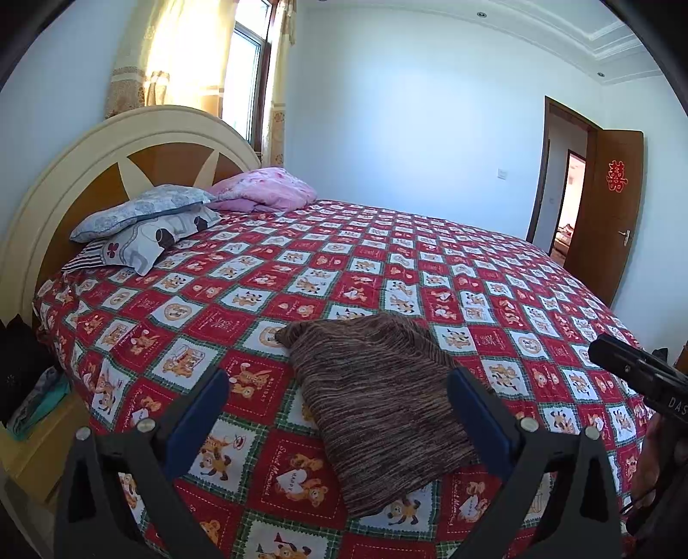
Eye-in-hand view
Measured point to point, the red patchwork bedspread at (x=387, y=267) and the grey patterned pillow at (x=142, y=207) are 0.740 m apart.
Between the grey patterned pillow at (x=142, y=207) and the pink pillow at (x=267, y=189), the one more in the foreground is the grey patterned pillow.
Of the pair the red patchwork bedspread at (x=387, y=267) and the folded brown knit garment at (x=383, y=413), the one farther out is the red patchwork bedspread.
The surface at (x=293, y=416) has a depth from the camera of 0.262 m.
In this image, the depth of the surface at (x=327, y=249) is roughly 0.760 m.
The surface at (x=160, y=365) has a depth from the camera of 0.288 m.
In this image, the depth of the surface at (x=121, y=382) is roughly 0.248 m.
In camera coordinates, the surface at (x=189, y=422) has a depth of 0.070 m.
